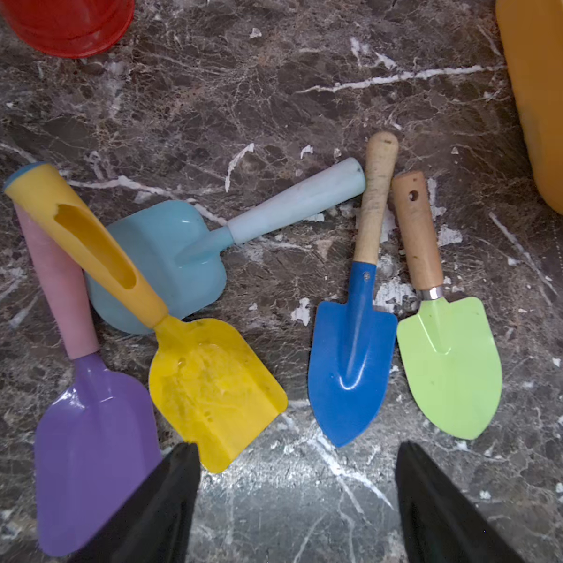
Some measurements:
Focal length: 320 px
If the blue shovel at column 352, row 348 slides right in the image, does the sideways gap between it and the lime shovel at column 446, row 343 get smaller?
=> Yes
Drawing a vertical line through the blue shovel at column 352, row 348, how many of the purple shovel at column 96, row 432 and the blue shovel at column 352, row 348 lie strictly to its right in the picture: one or none?
=> None
Is a leftward sweep from the image centre the one that risks meeting the purple shovel at column 96, row 432?
=> Yes
In the picture, is moving to the lime shovel at column 446, row 343 from the centre a move away from or towards the left edge?
=> Away from
In the camera view, is neither 'the gripper is left of the yellow shovel at column 218, row 395' nor 'the yellow shovel at column 218, row 395 is right of the gripper' false?
=> No
